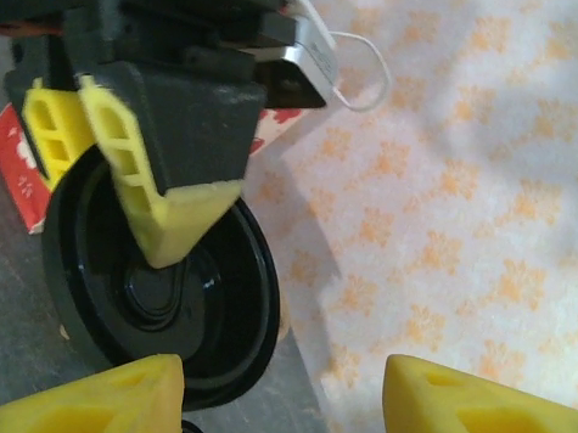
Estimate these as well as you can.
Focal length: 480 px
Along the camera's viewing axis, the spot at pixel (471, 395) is 7.4 cm out.
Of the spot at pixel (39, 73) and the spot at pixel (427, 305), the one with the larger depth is the spot at pixel (427, 305).
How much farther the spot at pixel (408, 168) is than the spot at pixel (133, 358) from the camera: 49.8 cm.
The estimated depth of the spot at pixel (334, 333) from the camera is 65.7 cm.
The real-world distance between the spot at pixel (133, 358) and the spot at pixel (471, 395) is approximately 9.3 cm.
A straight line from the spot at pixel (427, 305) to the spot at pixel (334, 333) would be 13.7 cm long.
